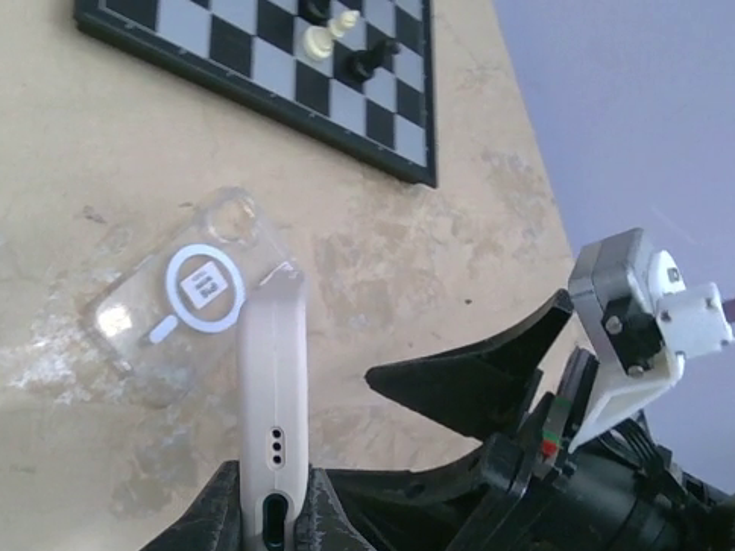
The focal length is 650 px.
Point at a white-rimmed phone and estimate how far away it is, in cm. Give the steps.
Pixel: (271, 355)
Endpoints: (240, 475), (309, 474)
Span in the image = sqrt((309 - 240)^2 + (475 - 474)^2) = 69 px
Real span ≈ 1.2 cm
Depth = focal length * real span / span in the image = 650 * 1.2 / 69 = 11.3 cm
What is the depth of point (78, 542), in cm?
34.6
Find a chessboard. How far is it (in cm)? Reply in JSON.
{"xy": [227, 44], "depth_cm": 43.5}
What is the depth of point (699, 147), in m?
0.641
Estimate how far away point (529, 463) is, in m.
0.232
